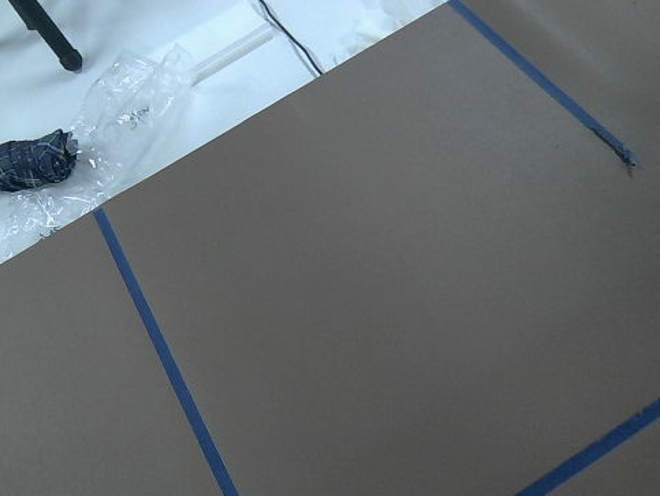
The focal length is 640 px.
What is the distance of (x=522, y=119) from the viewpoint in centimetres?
55.9

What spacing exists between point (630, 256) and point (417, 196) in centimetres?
16.8

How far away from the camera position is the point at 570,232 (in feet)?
1.657

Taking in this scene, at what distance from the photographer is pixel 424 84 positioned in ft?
1.947

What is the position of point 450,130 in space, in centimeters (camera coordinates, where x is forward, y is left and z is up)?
(56.5, -10.5, 10.3)

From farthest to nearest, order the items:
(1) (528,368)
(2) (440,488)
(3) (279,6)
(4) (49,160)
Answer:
(3) (279,6), (4) (49,160), (1) (528,368), (2) (440,488)

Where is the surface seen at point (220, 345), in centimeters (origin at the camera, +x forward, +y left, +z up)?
(50.5, 8.8, -7.8)

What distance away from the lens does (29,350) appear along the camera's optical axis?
1.735ft

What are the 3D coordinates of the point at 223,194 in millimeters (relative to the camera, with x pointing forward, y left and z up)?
(571, 96, 48)

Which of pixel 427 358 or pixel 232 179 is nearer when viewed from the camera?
pixel 427 358

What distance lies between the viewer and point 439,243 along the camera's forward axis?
0.517 meters

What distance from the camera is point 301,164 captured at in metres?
0.574

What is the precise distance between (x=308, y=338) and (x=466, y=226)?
0.157 m

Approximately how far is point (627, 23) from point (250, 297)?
419mm

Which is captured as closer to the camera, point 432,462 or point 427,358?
point 432,462

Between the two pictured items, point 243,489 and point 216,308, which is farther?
point 216,308

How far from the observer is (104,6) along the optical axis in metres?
0.872

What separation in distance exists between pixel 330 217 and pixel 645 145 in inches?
10.35

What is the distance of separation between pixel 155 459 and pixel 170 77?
473 mm

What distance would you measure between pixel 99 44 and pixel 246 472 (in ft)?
2.065

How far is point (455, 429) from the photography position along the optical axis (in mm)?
450

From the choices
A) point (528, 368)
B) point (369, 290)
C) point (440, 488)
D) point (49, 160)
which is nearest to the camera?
point (440, 488)

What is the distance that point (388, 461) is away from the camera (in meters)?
0.446
